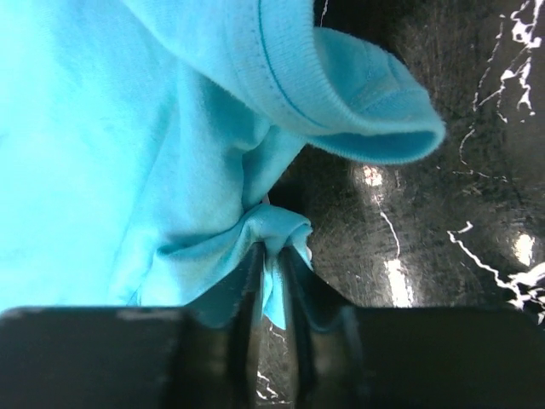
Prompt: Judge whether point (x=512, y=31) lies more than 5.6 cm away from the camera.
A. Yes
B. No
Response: A.

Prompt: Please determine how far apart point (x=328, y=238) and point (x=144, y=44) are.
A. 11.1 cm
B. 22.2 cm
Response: A.

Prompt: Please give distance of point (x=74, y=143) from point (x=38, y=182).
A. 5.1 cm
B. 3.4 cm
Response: B.

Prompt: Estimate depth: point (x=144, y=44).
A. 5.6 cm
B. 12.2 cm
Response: B.

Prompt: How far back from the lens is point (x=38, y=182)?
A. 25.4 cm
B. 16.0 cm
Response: B.

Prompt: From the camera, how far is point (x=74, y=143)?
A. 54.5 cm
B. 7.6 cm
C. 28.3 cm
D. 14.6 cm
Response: D.

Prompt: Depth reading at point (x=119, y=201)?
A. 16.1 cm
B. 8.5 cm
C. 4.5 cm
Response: A.

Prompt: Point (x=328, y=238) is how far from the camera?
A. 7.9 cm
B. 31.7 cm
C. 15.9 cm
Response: C.

